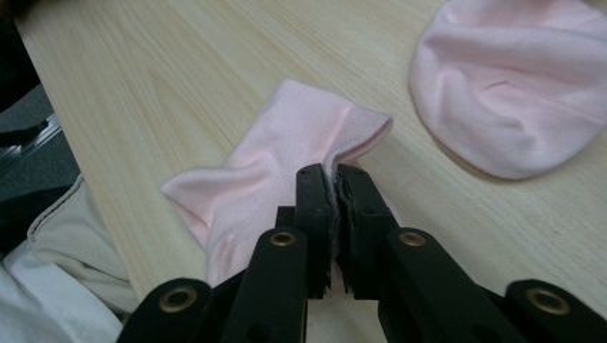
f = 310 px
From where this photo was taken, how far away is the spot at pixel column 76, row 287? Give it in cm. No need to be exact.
Around 22 cm.
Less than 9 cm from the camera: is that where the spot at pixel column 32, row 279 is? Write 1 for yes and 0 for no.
0
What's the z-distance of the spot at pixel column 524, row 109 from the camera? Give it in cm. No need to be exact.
Around 12 cm.
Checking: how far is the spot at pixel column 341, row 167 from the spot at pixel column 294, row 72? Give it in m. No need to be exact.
Around 0.09 m.
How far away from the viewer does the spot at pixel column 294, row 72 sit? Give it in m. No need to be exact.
Around 0.17 m.
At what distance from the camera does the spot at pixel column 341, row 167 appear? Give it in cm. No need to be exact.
Around 10 cm.
